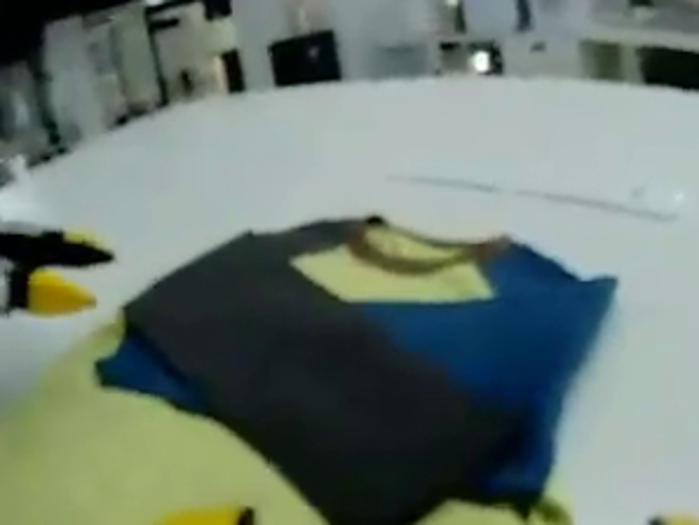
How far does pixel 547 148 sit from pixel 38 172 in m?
1.570

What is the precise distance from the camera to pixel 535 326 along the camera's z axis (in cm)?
24.9

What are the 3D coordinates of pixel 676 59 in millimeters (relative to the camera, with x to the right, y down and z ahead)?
(1975, -1329, 2402)

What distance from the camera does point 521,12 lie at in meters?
2.118

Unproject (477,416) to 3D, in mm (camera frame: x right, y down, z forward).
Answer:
(57, 71, 213)

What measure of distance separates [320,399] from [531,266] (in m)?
0.166

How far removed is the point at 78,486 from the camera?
0.227 metres

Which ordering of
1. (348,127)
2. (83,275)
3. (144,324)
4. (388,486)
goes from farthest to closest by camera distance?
1. (348,127)
2. (83,275)
3. (144,324)
4. (388,486)

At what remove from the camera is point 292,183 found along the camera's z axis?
0.593 meters

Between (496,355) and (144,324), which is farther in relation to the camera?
(144,324)

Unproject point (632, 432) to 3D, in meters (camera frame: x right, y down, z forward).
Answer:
(0.125, 0.077, 0.186)

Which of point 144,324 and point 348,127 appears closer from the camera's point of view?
point 144,324

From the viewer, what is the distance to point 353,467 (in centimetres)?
20.6

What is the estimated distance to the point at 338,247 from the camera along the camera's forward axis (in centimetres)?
39.9

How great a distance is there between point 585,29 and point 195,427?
241.9 cm

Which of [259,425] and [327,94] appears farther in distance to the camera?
[327,94]

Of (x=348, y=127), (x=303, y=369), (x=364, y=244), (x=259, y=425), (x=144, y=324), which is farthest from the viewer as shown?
(x=348, y=127)

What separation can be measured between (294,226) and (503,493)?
0.341m

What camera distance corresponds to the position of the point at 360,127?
789 millimetres

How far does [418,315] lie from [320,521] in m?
0.143

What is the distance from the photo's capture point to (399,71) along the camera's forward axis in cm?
281.1

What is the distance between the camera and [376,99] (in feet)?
3.259

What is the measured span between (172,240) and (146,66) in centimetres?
604.3
